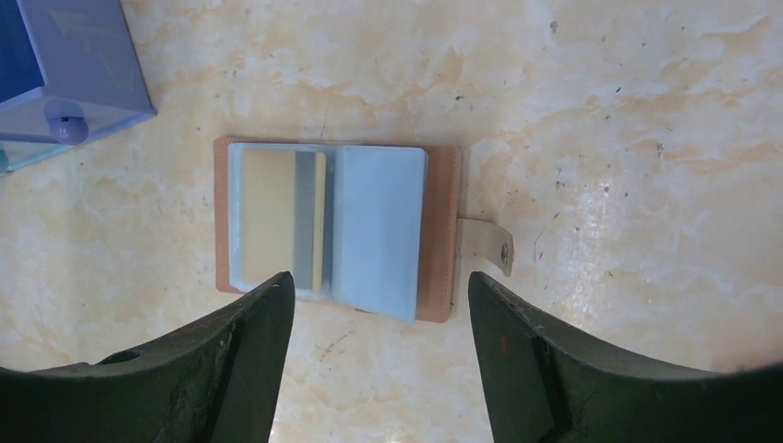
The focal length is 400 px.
Operator: How distant is the yellow-gold credit card seen at (x=277, y=217) from the gripper fingertips? (in cm) Leave out the unit.
Robot: 12.4
Operator: What's the fingertip-to-target distance if the target is the light blue card seen at (x=379, y=231)? (in cm) Leave out the unit.
Robot: 8.4
Operator: What is the remaining forward travel for the fingers to reach the brown card holder seen at (x=445, y=231)? (in cm) Leave out the unit.
Robot: 6.5
Operator: Quick one: lateral offset from the jaws to the brown card holder seen at (x=445, y=231)? (in cm) Leave out the unit. Positive means right.
Robot: 3.5
